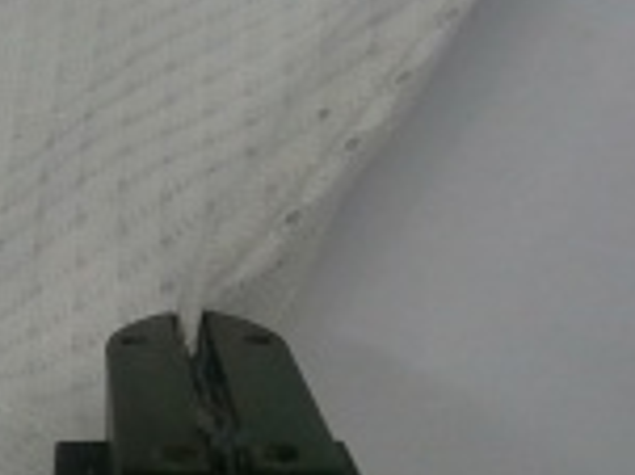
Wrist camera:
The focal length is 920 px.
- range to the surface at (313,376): 12.8 cm
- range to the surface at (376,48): 15.6 cm
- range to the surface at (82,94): 15.4 cm
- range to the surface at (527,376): 13.3 cm
